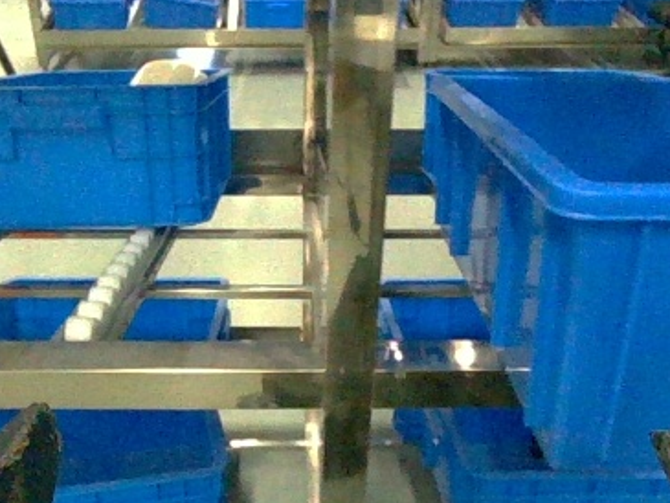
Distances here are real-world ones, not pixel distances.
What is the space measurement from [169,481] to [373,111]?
0.505 metres

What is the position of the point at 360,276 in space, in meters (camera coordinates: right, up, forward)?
(0.017, -0.017, 0.509)

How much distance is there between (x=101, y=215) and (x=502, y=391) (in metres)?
0.508

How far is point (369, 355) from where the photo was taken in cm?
53.8

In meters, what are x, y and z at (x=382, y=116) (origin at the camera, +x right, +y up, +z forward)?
(0.028, 0.082, 0.459)

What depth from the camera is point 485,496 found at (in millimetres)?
808

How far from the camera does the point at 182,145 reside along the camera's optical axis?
0.833 metres

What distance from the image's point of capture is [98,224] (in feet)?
2.798

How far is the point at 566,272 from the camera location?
0.398m

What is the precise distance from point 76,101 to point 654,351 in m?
0.638

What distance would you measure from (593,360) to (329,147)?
200mm

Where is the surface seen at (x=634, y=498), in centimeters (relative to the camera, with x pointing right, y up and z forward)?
(32.5, -27.0, 82.0)

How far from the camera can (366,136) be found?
1.525ft

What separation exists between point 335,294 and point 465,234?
0.192 meters

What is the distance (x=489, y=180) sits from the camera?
0.563m

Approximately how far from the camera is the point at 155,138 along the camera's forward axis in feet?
2.709

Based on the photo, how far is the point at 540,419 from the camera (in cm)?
44.3
